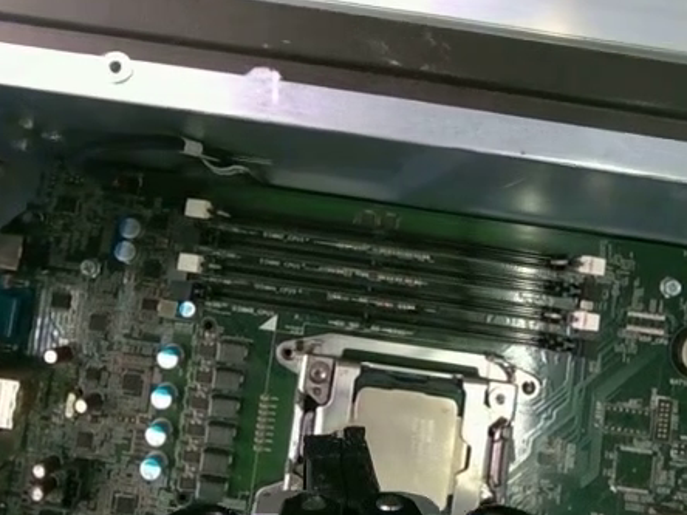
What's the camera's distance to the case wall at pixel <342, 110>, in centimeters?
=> 9.3 centimeters
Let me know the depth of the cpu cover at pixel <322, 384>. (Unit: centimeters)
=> 23.5 centimeters
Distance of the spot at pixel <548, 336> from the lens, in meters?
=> 0.244 meters
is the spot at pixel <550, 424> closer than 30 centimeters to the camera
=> yes
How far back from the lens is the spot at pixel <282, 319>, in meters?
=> 0.239 meters
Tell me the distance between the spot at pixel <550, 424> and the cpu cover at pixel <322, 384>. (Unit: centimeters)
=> 9.0 centimeters
